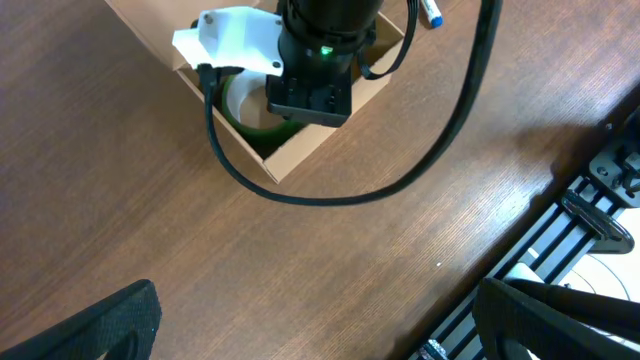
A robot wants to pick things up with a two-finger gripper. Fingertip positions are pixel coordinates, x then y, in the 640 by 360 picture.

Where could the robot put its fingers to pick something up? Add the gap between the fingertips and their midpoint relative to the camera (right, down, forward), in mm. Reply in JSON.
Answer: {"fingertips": [[302, 180], [324, 222]], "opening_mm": 52, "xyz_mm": [-8, 23, 363]}

